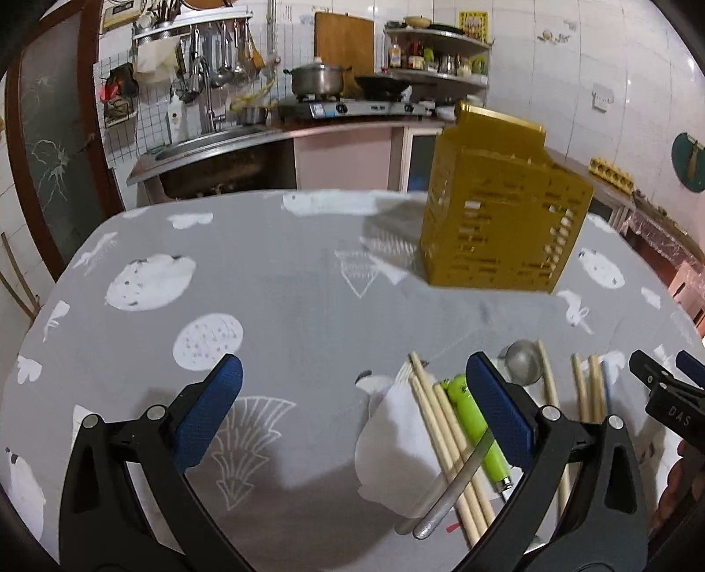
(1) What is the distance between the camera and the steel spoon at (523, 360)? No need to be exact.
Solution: Around 17cm.
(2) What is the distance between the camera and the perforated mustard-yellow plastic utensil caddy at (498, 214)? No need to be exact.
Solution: Around 20cm.
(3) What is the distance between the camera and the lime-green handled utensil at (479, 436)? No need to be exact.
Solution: Around 13cm.
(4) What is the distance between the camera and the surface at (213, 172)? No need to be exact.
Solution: Around 83cm.
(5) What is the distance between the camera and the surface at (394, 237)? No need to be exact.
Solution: Around 30cm.
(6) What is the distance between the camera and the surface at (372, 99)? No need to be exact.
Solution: Around 124cm.
